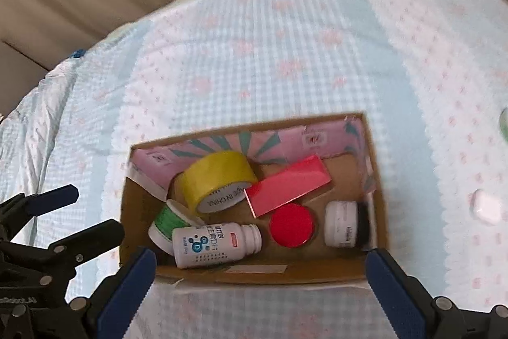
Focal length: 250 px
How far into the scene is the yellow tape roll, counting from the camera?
Around 275 mm

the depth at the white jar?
Around 252 mm

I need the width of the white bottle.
Around 47 mm

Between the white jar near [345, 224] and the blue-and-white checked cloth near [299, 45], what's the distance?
Around 326 mm

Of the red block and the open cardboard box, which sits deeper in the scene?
The red block

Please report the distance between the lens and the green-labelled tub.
Around 298 mm

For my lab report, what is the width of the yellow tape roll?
Around 87 mm

